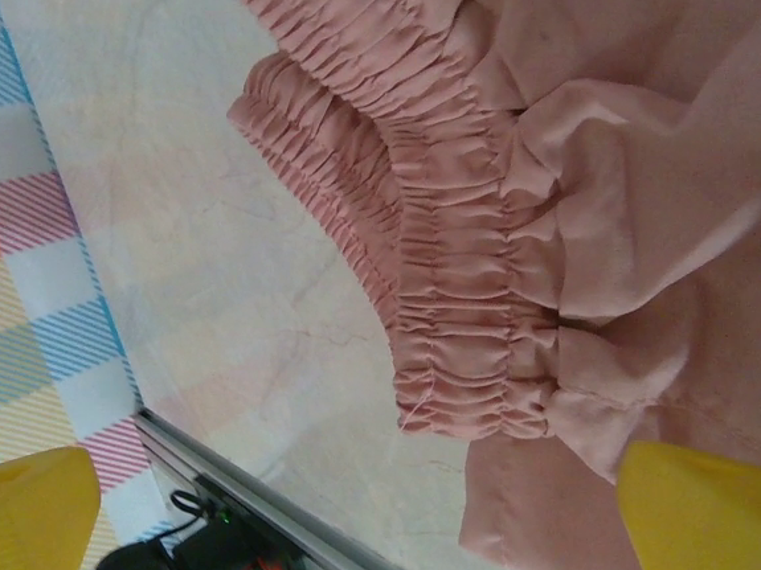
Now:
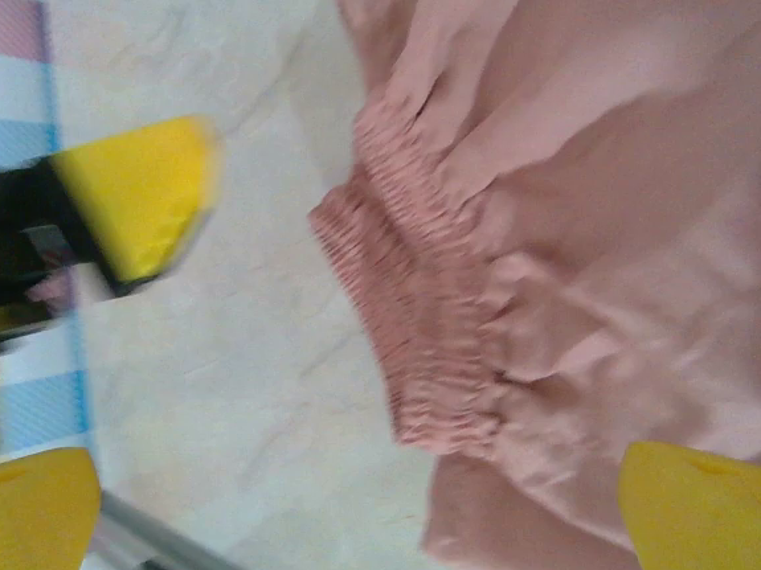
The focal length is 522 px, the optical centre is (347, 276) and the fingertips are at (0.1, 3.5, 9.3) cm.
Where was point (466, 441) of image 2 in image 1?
[503, 420]
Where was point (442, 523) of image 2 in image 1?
[485, 515]
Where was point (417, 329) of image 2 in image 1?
[402, 256]
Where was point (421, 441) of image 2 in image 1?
[432, 425]
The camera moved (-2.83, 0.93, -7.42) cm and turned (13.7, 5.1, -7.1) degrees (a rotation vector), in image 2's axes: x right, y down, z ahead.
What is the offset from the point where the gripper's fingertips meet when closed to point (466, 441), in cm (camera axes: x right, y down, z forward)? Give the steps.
Same point in image 1: (503, 420)
Lens distortion: small
Without the rotation = (503, 420) rotated by (-13.7, -5.1, 7.1) degrees = (439, 579)
Shift in y = 579 − 441 = 138 px
Pixels from centre = 579 − 276 = 303 px
Depth = (focal length × move down − pixels from centre × move ahead) ÷ shift = (522 × 0.93 − 303 × (-7.42)) ÷ 138 = (485.46 − (-2248.26)) ÷ 138 = 2733.72 ÷ 138 = 19.8 cm
Right of the camera = (x − centre x) × depth ÷ focal length = (466 − 347) × 19.8 ÷ 522 = 4.5 cm
Down from the camera = (y − centre y) × depth ÷ focal length = (441 − 276) × 19.8 ÷ 522 = 6.3 cm
From the fingertips = (right, down, depth) − fingertips = (4.5, 6.3, 19.8) − (0.1, 3.5, 9.3) = (4.4, 2.8, 10.5) cm
Between the fingers? no
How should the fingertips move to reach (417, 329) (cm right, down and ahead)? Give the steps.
Same point in image 1: (402, 256)
Lens distortion: small
Without the rotation = (402, 256) rotated by (-13.7, -5.1, 7.1) degrees = (350, 386)
Shift in x = 350 − 417 = -67 px
Pixels from centre = 350 − 347 = 3 px
Depth = (focal length × move right − pixels from centre × move ahead) ÷ shift = (522 × (-2.83) − 3 × (-7.42)) ÷ (-67) = (-1477.26 − (-22.26)) ÷ (-67) = -1455 ÷ (-67) = 21.7 cm
Right of the camera = (x − centre x) × depth ÷ focal length = (417 − 347) × 21.7 ÷ 522 = 2.9 cm
Down from the camera = (y − centre y) × depth ÷ focal length = (329 − 276) × 21.7 ÷ 522 = 2.2 cm
From the fingertips = (right, down, depth) − fingertips = (2.9, 2.2, 21.7) − (0.1, 3.5, 9.3) = (2.8, -1.3, 12.4) cm
Between the fingers? no
